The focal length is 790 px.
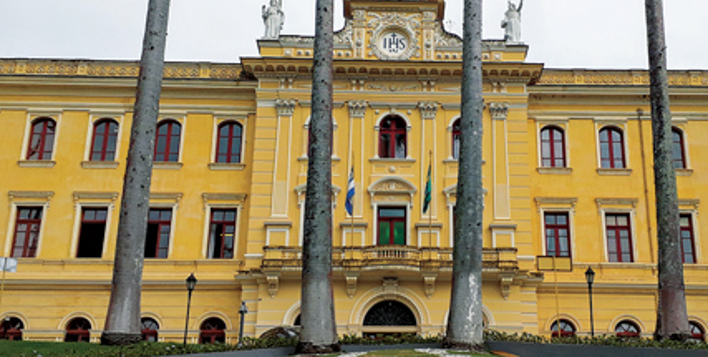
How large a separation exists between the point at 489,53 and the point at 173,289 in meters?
16.0

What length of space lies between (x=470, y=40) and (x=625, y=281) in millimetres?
15107

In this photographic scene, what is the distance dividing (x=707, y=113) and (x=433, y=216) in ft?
43.2

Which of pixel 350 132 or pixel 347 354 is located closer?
pixel 347 354

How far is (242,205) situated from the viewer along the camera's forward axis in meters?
33.1

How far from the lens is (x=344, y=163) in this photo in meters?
32.5

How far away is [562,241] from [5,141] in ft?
77.1

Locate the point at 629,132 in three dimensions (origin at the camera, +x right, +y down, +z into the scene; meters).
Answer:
(11.93, -2.04, 33.52)

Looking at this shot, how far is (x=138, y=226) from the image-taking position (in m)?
20.2

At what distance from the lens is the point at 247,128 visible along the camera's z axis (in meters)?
34.4

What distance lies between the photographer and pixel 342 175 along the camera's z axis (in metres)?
32.3

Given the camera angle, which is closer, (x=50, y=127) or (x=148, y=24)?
(x=148, y=24)

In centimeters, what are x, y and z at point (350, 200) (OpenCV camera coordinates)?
(-9, 77, 2810)

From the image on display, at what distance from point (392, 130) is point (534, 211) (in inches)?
268

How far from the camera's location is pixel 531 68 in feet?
107

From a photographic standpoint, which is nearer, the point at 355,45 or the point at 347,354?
the point at 347,354

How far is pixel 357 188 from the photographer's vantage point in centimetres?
3205

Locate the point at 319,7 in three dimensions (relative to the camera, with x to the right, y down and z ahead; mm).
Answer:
(-871, -4447, 21152)

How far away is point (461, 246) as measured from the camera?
19.1 metres

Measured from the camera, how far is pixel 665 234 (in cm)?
1894

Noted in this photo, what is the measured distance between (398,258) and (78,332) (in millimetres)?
12719
